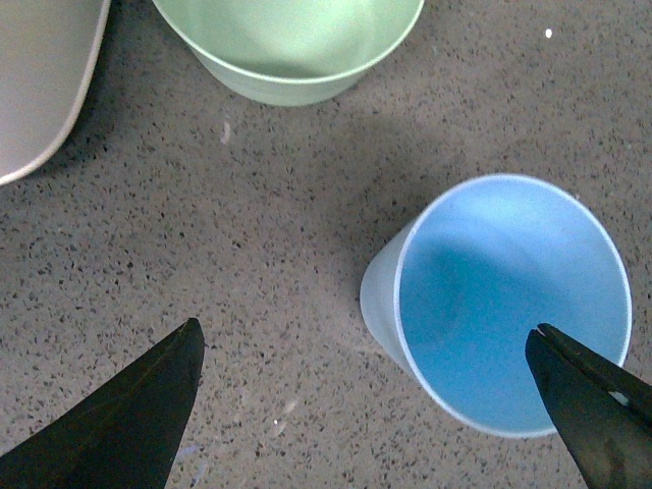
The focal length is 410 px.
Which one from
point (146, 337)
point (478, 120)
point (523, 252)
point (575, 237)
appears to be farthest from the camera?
point (478, 120)

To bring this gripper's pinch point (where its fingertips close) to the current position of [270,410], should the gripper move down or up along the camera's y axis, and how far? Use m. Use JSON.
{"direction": "down", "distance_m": 0.050}

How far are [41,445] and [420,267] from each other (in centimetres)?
16.5

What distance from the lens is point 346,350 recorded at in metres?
0.192

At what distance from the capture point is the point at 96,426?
0.065m

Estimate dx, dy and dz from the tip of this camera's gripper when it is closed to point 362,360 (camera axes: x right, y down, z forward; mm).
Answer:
(8, 31, 91)

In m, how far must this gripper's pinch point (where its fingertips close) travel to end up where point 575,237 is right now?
0.086

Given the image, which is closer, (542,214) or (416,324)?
(542,214)

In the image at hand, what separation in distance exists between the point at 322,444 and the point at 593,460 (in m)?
0.126

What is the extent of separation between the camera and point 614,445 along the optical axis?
75 mm

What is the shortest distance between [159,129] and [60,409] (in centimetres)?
12.9

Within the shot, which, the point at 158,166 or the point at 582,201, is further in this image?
the point at 582,201

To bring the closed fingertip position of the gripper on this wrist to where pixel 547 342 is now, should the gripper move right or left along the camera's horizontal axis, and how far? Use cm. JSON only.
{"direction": "right", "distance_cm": 4.3}

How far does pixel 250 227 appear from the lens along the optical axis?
0.192 metres

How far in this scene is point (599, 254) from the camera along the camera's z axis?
0.131m

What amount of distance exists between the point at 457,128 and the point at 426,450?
0.539 ft

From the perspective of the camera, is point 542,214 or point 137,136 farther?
point 137,136

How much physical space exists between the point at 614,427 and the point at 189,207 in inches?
6.73

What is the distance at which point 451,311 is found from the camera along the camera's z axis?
198mm

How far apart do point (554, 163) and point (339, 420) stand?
7.07 inches

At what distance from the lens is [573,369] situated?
8.4 cm

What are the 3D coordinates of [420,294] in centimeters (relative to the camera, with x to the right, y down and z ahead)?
(4.6, 2.2, 19.8)

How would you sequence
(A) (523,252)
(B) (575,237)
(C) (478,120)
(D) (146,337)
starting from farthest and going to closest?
(C) (478,120) → (D) (146,337) → (A) (523,252) → (B) (575,237)

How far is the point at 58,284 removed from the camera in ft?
0.572

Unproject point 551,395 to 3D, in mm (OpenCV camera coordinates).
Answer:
(51, 33, 92)

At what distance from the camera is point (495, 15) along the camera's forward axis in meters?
0.234

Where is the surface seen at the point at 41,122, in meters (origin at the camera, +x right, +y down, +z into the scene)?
(-0.107, -0.048, 0.151)
